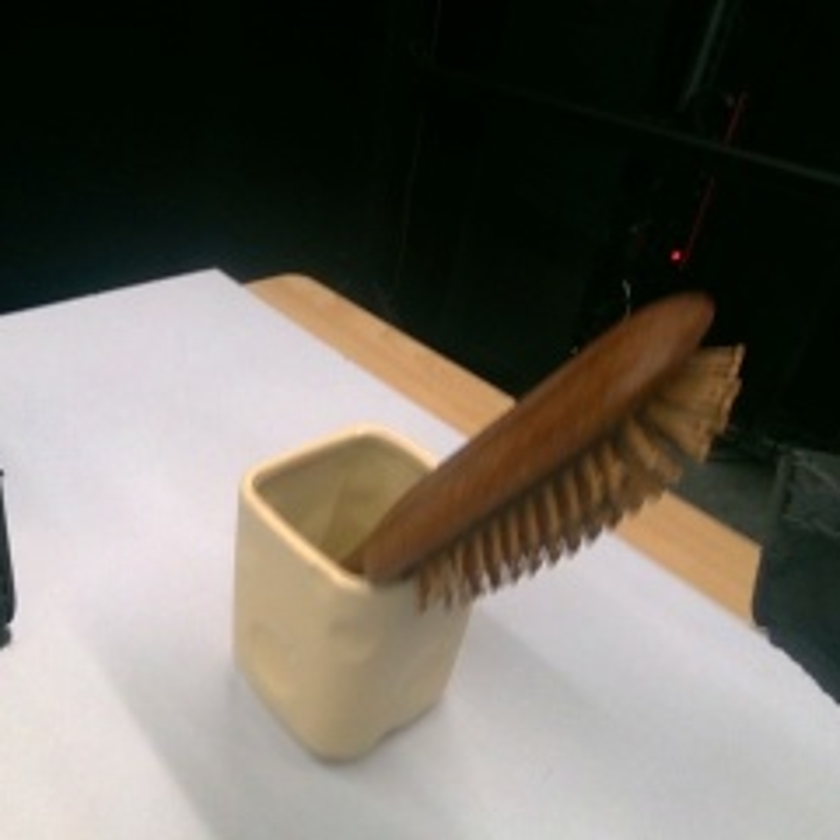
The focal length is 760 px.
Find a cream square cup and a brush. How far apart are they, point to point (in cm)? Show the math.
Cream square cup: pixel (344, 656), depth: about 27.7 cm
Brush: pixel (589, 446), depth: about 20.6 cm
Difference in the image plane: about 10.1 cm
Depth difference = 27.7 - 20.6 = 7.1 cm
Straight-line distance = sqrt(difference in the image plane^2 + depth difference^2) = sqrt(10.1^2 + 7.1^2) = 12.3 cm
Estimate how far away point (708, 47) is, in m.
1.75
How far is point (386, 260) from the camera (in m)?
1.62
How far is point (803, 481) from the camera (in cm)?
7.9
